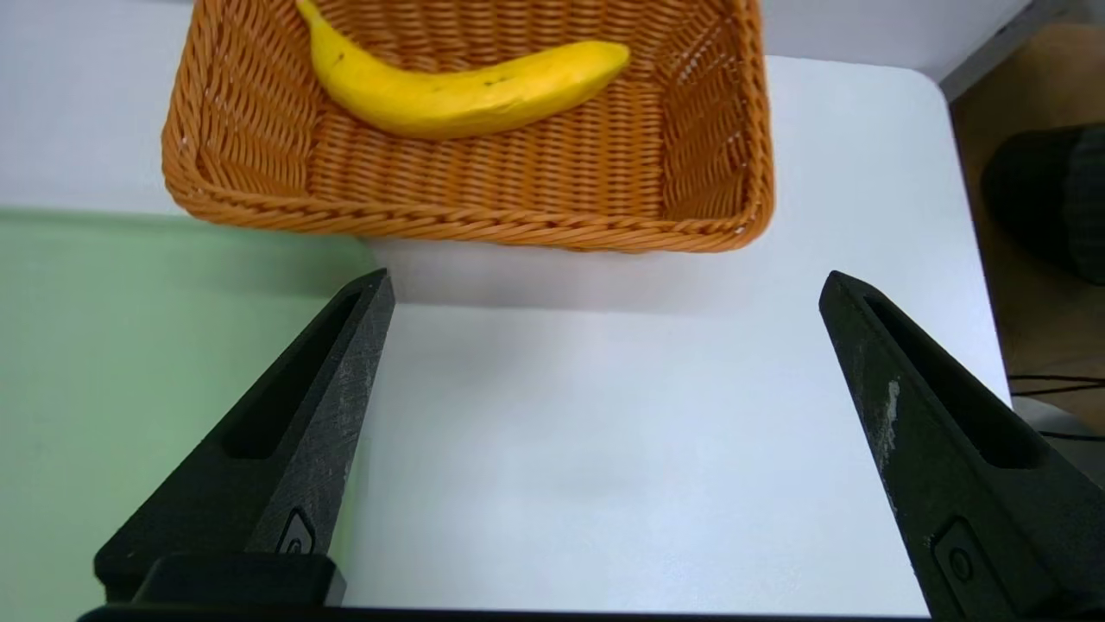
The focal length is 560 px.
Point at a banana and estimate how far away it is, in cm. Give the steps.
Pixel: (473, 102)
Edge pixels: (313, 61), (586, 100)
Size in the image = sqrt((586 - 313)^2 + (100 - 61)^2) = 276 px
True size ≈ 16.7 cm
Depth = focal length * true size / size in the image = 560 * 16.7 / 276 = 33.9 cm
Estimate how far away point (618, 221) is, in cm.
27.2
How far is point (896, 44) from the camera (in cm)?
41.4
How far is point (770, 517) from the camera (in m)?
0.323
